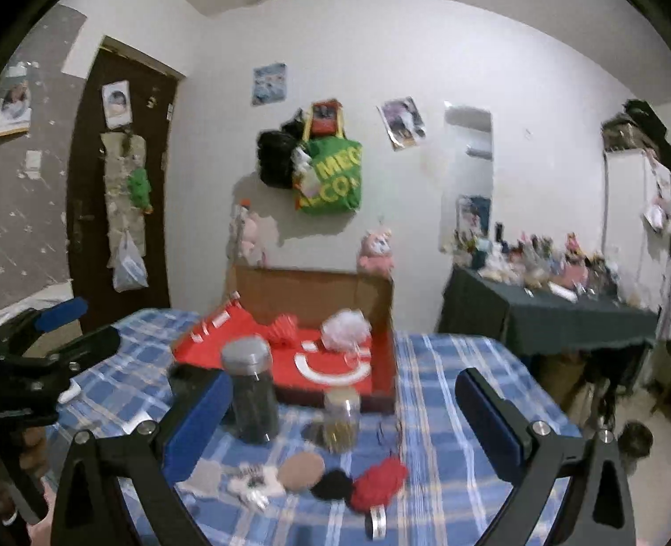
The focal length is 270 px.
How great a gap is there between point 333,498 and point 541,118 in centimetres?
200.6

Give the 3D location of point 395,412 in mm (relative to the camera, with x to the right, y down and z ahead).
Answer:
(85, 196, 343)

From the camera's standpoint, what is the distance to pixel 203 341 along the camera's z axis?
1.500 ft

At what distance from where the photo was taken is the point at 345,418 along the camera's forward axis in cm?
26.2

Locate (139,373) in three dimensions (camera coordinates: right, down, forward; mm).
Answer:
(-359, 172, 372)

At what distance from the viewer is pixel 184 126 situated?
141.1cm

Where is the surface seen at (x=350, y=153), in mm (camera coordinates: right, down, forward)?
(72, -584, 1234)

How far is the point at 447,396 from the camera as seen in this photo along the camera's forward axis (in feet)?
1.23

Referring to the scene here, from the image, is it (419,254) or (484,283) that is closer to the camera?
(484,283)

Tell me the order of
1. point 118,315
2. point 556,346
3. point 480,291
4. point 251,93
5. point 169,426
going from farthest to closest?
point 251,93 → point 118,315 → point 480,291 → point 556,346 → point 169,426

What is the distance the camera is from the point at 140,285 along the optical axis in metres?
1.21

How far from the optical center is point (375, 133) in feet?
4.31

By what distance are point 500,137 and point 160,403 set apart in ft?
5.93

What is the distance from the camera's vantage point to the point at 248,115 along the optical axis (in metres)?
1.36

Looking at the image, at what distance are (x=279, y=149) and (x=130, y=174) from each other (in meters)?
0.89

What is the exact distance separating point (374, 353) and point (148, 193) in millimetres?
1535

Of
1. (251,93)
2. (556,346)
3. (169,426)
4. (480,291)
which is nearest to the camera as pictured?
(169,426)

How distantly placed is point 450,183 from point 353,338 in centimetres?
118.0

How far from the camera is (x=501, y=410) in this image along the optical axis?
68mm

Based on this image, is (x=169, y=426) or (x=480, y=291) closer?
(x=169, y=426)

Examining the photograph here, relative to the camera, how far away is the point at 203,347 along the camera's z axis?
1.456 feet

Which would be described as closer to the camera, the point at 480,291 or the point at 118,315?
the point at 480,291

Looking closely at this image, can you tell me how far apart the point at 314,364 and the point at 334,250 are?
1055 millimetres
